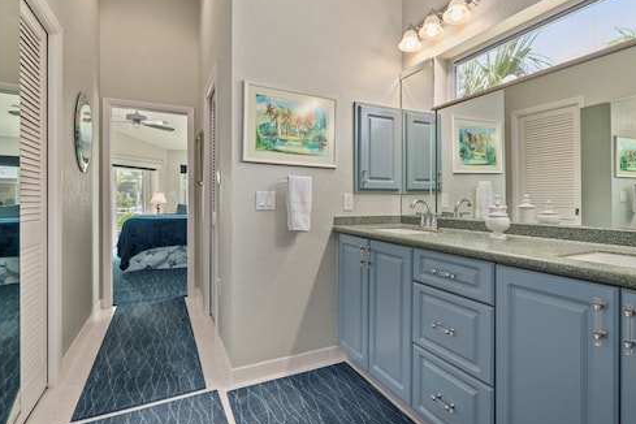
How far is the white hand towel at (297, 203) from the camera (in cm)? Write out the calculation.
Endpoints: (300, 175), (298, 231)
Physical size ≈ 34.9 cm
Size in pixels = √((300 - 298)² + (231 - 175)²) = 56 px
Focal length ≈ 350 px
Depth = focal length × physical size / size in pixels = 350 × 34.9 / 56 = 218.1 cm
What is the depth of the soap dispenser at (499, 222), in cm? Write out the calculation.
Endpoints: (493, 202), (505, 239)
Physical size ≈ 21.0 cm
Size in pixels = √((505 - 493)² + (239 - 202)²) = 39 px
Depth = focal length × physical size / size in pixels = 350 × 21.0 / 39 = 188.5 cm
